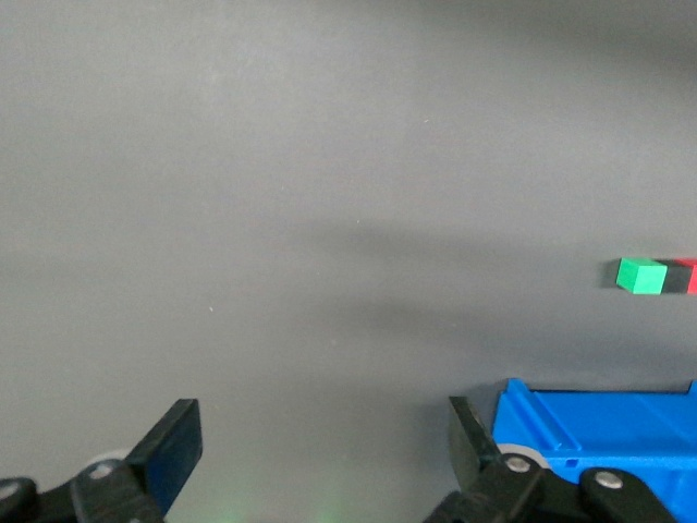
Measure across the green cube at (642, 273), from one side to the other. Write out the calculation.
Actual span ≈ 4.3 cm
Opposite edges: (642, 258), (642, 293)
Span in pixels = 293 - 258 = 35 px
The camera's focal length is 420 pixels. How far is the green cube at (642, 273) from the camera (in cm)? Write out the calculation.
Distance from the camera = focal length × actual span / span in pixels = 420 × 4.3 / 35 = 51.6 cm
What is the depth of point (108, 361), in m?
0.54
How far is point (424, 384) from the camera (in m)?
0.57
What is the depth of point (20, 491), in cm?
9.6
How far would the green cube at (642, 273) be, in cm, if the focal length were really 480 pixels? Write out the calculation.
Distance from the camera = focal length × actual span / span in pixels = 480 × 4.3 / 35 = 59.0 cm
